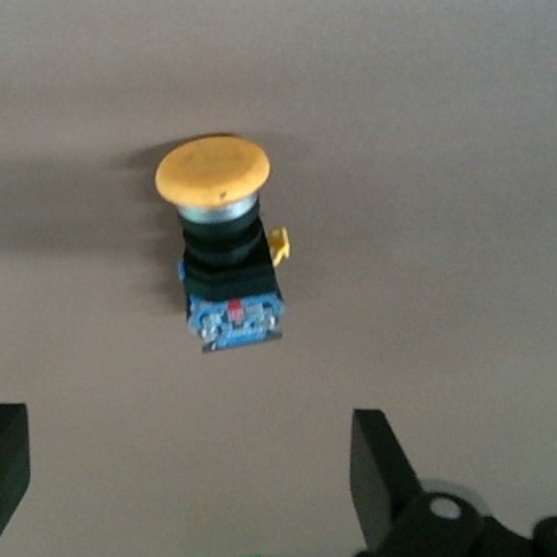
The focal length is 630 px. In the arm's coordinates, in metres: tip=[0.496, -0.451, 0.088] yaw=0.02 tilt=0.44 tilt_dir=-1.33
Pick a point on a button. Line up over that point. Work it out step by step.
Button: pixel (226, 243)
Going straight down, the gripper lands at: (176, 275)
Gap right in the image ~ 0.018 m
Gap up in the image ~ 0.019 m
Image right, in the arm's axes = (cos(yaw), sin(yaw)) = (cos(0.02), sin(0.02)) = (1.000, 0.020)
Image up, in the arm's axes = (-sin(yaw), cos(yaw)) = (-0.020, 1.000)
Move = gap right * image right + gap up * image up = 0.018 * (1.000, 0.020) + 0.019 * (-0.020, 1.000) = (0.018, 0.019) m
Goal = tip + move = (0.496, -0.451) + (0.018, 0.019) = (0.514, -0.432) m
Distance to move = sqrt(0.018**2 + 0.019**2) = 0.026 m
Already lined up (within 0.02 m)? 0.026 >= 0.02, so no
